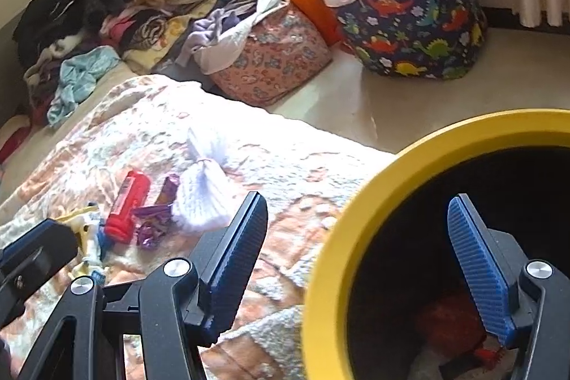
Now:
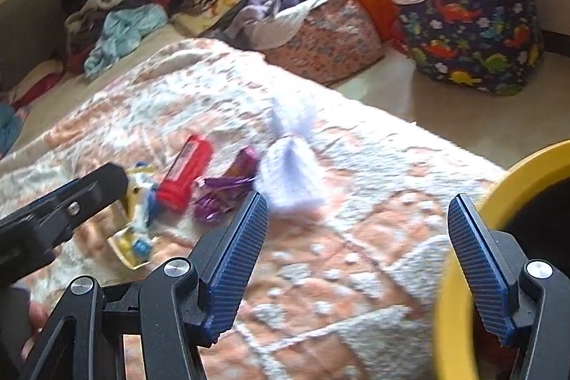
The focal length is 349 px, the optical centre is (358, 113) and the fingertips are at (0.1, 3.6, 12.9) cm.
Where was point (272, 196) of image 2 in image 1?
[189, 217]
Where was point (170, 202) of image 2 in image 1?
[116, 234]
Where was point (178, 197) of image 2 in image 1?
[122, 229]
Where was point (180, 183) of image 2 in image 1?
[122, 216]
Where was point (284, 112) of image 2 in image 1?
[198, 139]
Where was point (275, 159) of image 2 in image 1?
[190, 184]
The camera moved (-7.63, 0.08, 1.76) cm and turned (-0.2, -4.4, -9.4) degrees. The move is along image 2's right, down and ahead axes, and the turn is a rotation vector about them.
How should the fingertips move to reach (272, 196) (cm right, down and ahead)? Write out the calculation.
In image 1: (189, 217)
Lens distortion: too large to triangulate
Estimated depth ≈ 27.0 cm
Right of the camera ≈ -6.9 cm
Down from the camera ≈ 6.8 cm
Offset = (right, down, depth) - fingertips = (-6.9, 6.8, 27.0) - (0.1, 3.6, 12.9) = (-7.0, 3.2, 14.1) cm
Would closing now pinch that exact spot? no
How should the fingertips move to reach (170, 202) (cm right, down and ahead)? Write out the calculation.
In image 1: (116, 234)
Lens distortion: too large to triangulate
Estimated depth ≈ 30.4 cm
Right of the camera ≈ -18.8 cm
Down from the camera ≈ 8.9 cm
Offset = (right, down, depth) - fingertips = (-18.8, 8.9, 30.4) - (0.1, 3.6, 12.9) = (-18.9, 5.3, 17.5) cm
Would closing now pinch that exact spot? no
